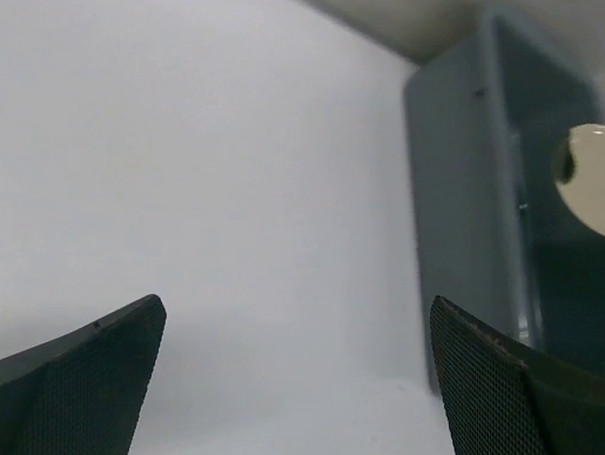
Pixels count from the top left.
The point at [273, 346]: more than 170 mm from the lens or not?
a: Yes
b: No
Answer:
a: Yes
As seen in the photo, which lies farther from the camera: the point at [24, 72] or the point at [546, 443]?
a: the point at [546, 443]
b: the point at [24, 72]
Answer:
b: the point at [24, 72]
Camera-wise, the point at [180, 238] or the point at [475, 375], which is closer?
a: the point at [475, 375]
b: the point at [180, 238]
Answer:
a: the point at [475, 375]
